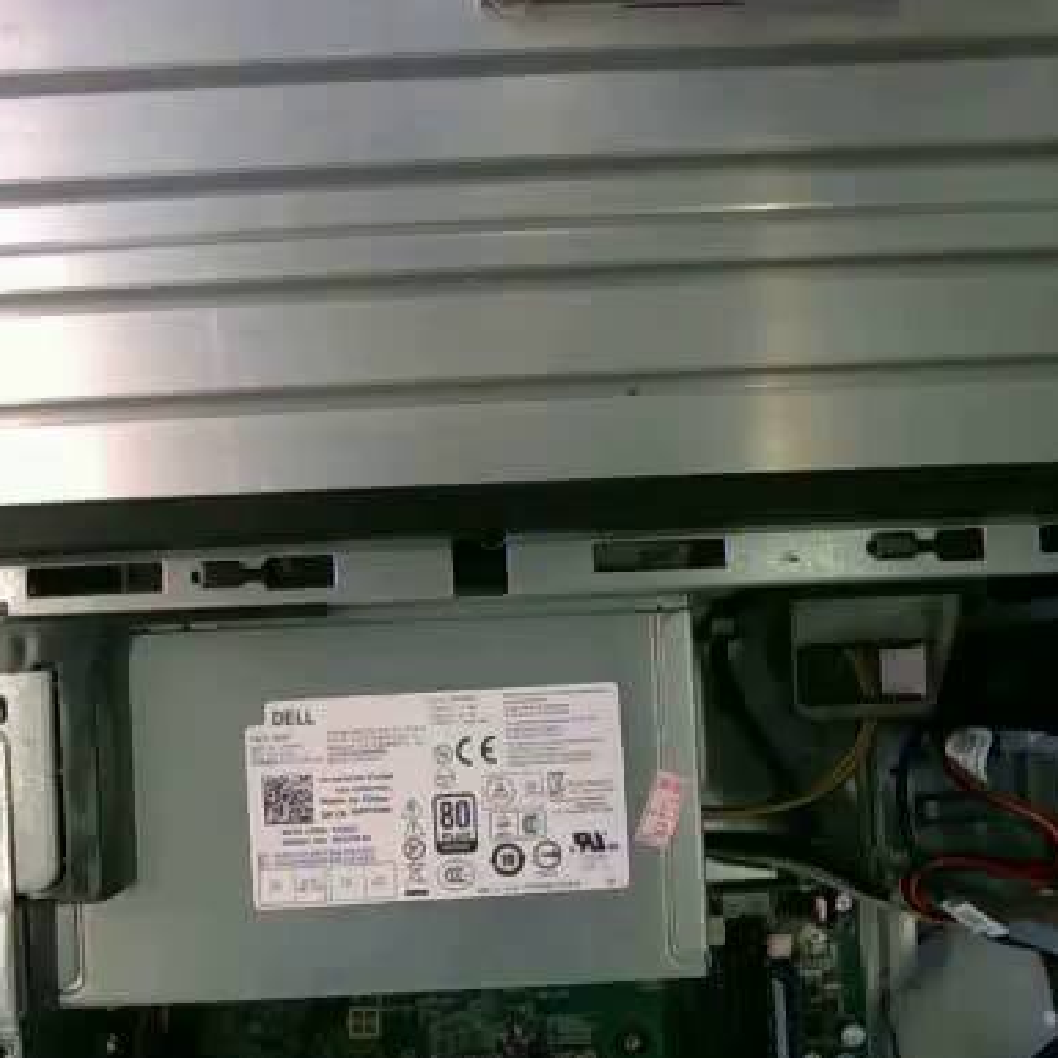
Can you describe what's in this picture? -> It looks down into an open computer case, with a ribbed metal panel across the top and, below it, a grey metal box with a white label beside some wires and parts of a green circuit board.
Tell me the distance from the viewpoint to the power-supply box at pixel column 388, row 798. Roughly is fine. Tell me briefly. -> Approximately 9 inches.
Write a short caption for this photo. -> Inside an opened desktop computer
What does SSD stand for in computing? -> Solid-state drive
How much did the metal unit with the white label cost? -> I can't tell its price from the photo.
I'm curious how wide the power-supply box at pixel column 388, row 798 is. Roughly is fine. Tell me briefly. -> The power-supply box at pixel column 388, row 798: about 3 inches.
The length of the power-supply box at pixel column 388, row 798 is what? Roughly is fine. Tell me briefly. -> My estimate is 5 inches.
